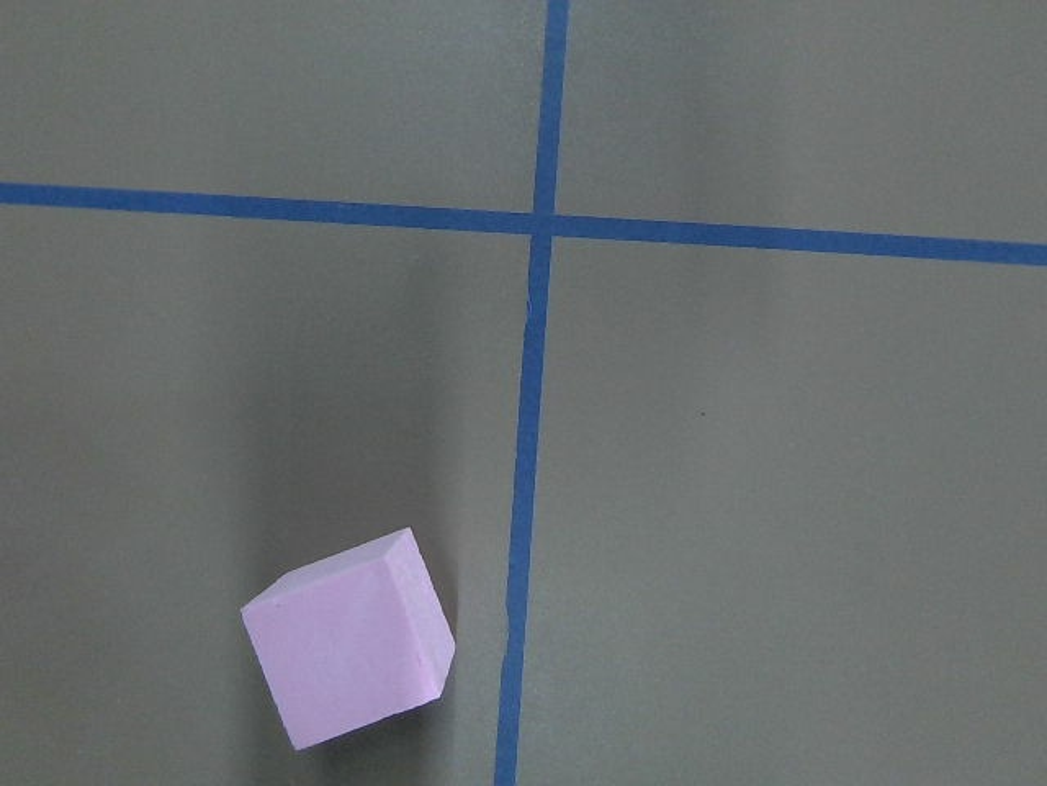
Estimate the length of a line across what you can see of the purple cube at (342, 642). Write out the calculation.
Real size: about 7.7 cm
Edges: (264, 672), (439, 606)
Size in pixels = sqrt((439 - 264)^2 + (672 - 606)^2) = 187 px
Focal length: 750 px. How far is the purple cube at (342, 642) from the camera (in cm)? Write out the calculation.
Distance = focal length * real size / size in pixels = 750 * 7.7 / 187 = 30.9 cm
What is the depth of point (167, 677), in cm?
35.9
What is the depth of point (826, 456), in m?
0.35
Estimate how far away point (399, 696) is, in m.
0.29
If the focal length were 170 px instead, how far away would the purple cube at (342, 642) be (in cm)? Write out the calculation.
Distance = focal length * real size / size in pixels = 170 * 7.7 / 187 = 7.0 cm
